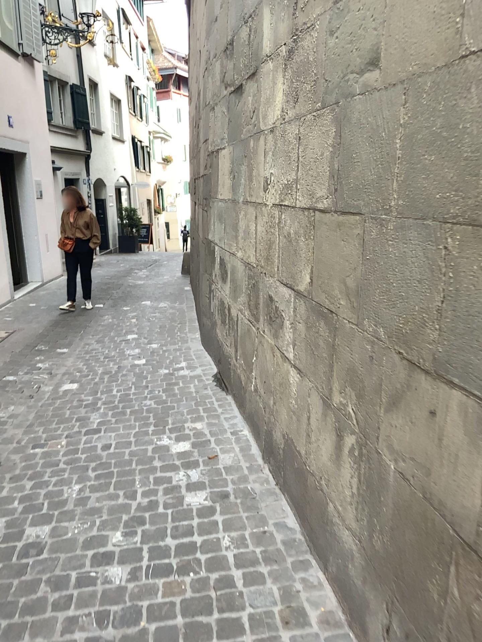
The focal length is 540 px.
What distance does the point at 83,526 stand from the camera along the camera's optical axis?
7.87ft

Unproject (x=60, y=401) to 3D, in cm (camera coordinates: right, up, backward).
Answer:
(-130, -63, -388)

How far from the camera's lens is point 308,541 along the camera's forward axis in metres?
2.20

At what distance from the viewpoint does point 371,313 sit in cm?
161

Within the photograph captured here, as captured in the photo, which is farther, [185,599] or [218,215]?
[218,215]

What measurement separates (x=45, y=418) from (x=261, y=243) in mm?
1921

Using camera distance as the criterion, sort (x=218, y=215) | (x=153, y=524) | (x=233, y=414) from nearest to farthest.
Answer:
1. (x=153, y=524)
2. (x=233, y=414)
3. (x=218, y=215)

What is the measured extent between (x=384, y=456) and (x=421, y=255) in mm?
593

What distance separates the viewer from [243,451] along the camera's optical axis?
3.03 metres

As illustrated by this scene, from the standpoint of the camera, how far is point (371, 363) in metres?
1.61

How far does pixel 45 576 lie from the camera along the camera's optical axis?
2092 mm

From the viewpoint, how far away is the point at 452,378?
1.20m

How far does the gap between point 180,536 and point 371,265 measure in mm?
1458

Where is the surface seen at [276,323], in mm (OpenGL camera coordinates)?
(177, -47, -2631)

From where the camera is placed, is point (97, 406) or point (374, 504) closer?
point (374, 504)

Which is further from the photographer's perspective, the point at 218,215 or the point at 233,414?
the point at 218,215

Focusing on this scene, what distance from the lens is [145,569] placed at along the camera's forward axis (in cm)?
212

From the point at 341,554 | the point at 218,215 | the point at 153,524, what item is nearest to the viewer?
the point at 341,554

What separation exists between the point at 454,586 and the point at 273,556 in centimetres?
108

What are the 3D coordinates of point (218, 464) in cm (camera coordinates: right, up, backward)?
(-12, -81, -290)

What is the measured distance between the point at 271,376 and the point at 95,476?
1.07 metres

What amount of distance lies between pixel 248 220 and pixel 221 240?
2.85 feet

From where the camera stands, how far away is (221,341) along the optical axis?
4.10 m
